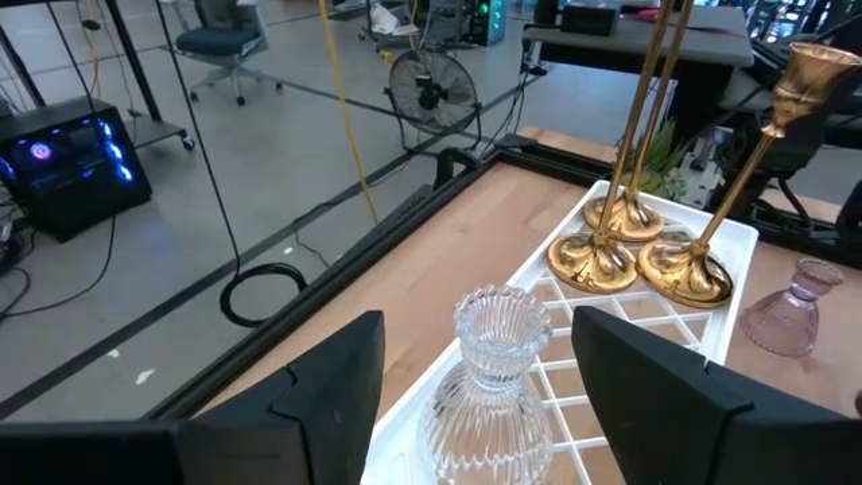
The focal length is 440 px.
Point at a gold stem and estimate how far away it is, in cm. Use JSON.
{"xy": [606, 213], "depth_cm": 30.9}
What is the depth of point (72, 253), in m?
1.88
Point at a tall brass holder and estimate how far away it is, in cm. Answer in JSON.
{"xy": [687, 275], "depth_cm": 30.5}
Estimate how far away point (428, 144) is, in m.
2.80
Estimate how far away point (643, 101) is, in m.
0.26
